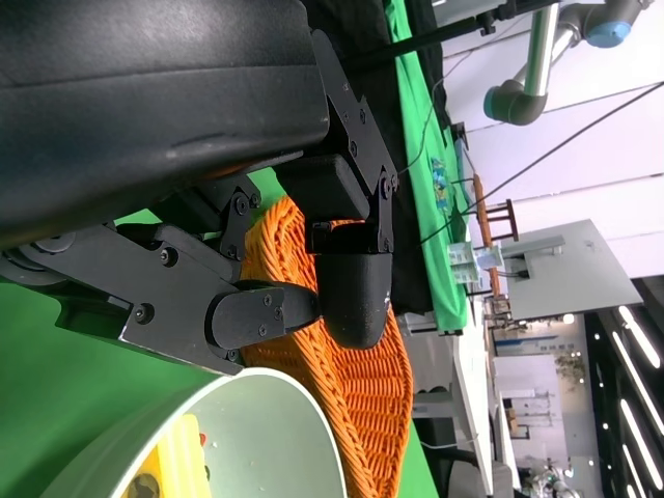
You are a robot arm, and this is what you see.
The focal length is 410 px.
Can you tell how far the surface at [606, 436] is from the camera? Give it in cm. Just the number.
453.1

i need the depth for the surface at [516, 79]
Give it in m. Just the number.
1.321

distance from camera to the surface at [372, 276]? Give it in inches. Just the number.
5.2

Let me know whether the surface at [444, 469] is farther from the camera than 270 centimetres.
no

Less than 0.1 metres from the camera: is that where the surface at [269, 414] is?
no

